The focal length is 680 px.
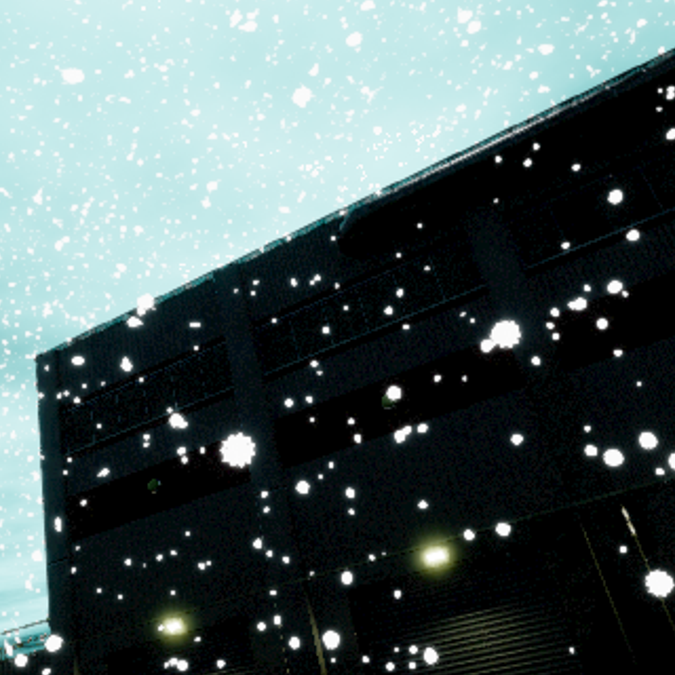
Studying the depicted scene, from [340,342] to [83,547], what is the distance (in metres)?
10.7

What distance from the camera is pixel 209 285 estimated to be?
22.2 metres

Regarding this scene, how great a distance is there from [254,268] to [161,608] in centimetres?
1068

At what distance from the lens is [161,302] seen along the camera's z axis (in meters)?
22.9

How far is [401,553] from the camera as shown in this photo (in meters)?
17.1

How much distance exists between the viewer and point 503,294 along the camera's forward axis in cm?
1800

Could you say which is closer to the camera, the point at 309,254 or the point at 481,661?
the point at 481,661

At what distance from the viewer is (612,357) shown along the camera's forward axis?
54.9 feet

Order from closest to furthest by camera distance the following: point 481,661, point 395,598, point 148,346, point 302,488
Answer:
point 302,488 < point 481,661 < point 395,598 < point 148,346

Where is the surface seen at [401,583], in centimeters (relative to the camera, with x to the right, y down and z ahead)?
(153, 625, 1745)

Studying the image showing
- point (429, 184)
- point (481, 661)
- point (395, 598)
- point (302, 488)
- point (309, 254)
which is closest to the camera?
point (302, 488)

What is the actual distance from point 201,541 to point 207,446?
2.78 meters

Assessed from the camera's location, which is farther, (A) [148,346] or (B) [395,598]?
(A) [148,346]

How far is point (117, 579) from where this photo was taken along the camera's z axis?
66.7ft

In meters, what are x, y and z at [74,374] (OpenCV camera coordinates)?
(-9.54, 1.34, 23.53)

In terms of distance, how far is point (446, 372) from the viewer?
59.7ft

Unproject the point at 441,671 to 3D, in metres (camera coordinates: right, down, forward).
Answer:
(2.38, 7.97, 16.44)

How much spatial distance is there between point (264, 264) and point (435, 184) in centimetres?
615

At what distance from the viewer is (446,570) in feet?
56.2

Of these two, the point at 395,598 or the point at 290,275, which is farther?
the point at 290,275

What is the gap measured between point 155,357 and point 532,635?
543 inches

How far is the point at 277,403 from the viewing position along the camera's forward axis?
1992 cm

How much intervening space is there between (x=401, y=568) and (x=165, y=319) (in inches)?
442
